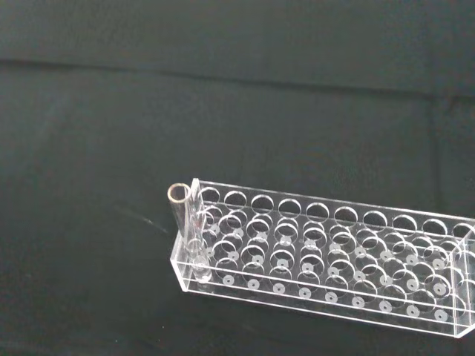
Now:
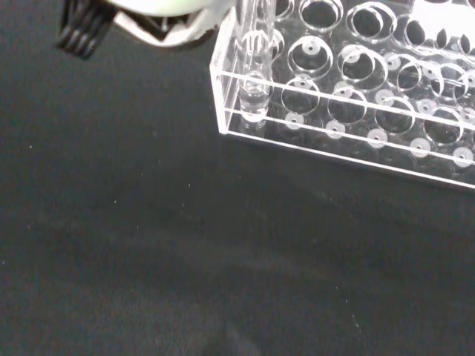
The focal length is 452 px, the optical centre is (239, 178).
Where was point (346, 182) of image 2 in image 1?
[262, 319]
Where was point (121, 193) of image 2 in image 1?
[121, 336]
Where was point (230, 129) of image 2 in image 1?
[189, 289]
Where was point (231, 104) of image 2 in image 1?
[188, 276]
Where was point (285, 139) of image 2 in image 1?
[225, 293]
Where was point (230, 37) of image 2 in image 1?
[180, 244]
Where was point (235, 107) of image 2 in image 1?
[191, 278]
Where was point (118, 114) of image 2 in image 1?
[120, 284]
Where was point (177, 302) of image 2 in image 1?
out of view
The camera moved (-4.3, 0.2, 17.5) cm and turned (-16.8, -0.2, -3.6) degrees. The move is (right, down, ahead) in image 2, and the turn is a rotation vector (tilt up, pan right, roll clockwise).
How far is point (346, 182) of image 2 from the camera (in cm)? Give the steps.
Same point in image 1: (262, 319)
Lens distortion: small
Corrected for the turn = (262, 319) rotated by (16.8, 0.2, 3.6) degrees = (258, 183)
Disparity in x = 258 − 346 = -88 px
Pixels from centre = 258 − 239 = 19 px
Depth = (focal length × move right − pixels from centre × move ahead) ÷ disparity = (452 × (-4.3) − 19 × 17.5) ÷ (-88) = (-1943.6 − 332.5) ÷ (-88) = -2276.1 ÷ (-88) = 25.9 cm
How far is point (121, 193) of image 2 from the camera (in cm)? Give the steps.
Same point in image 1: (121, 336)
Lens distortion: small
Corrected for the turn = (121, 336) rotated by (16.8, 0.2, 3.6) degrees = (124, 190)
Disparity in x = 124 − 121 = 3 px, too small to triangulate
Estimated depth ≈ 25.6 cm
